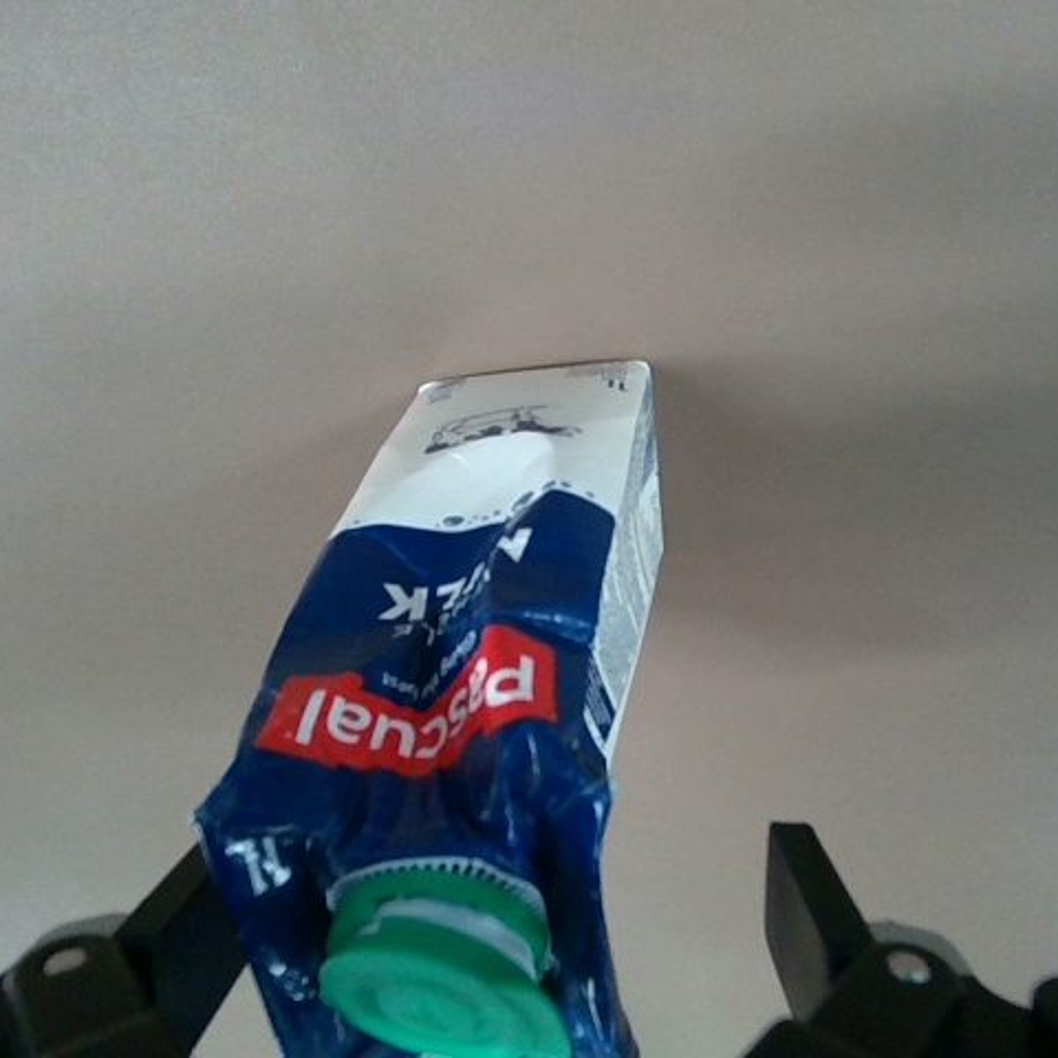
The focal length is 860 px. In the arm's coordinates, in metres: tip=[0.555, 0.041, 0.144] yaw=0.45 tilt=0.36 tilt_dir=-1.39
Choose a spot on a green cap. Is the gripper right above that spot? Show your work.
Green cap: pixel (439, 953)
Spot straight below the gripper: (587, 516)
Offset right in the image ≈ -0.001 m
Offset up in the image ≈ 0.034 m (as if seen from straight overhead; perspective puts the point's pixel below the landing spot)
Image right, in the arm's axes = (cos(yaw), sin(yaw)) = (cos(0.45), sin(0.45)) = (0.900, 0.435)
Image up, in the arm's axes = (-sin(yaw), cos(yaw)) = (-0.435, 0.900)
Move = offset right · image right + offset up · image up = -0.001 · (0.900, 0.435) + 0.034 · (-0.435, 0.900) = (-0.016, 0.030) m
Goal = tip + move = (0.555, 0.041) + (-0.016, 0.030) = (0.539, 0.071) m
Length of the move = √((-0.016)² + 0.030²) = 0.034 m
Lined up (within 0.02 m)? 0.034 ≥ 0.02, so no
